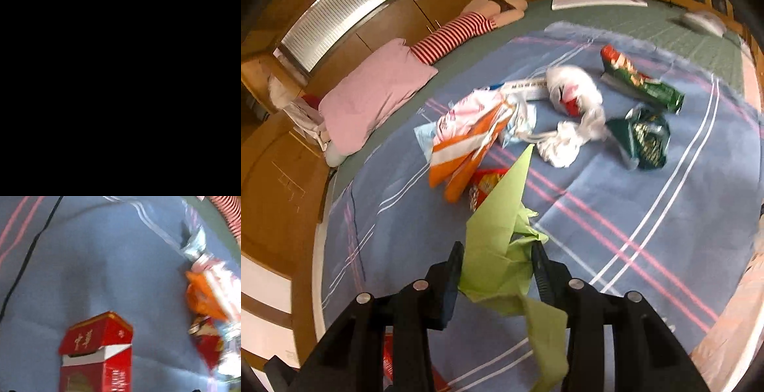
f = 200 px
> distance the spot at <152, 231> and the red cigarette pack at <97, 387>
In cm, please. Number only.
26.5
> The spot at <109, 296> closer than the red cigarette pack at <97, 387>?
No
> From where this photo was taken, how far away is the spot at <127, 254>? In cm, please. Number only.
24.4
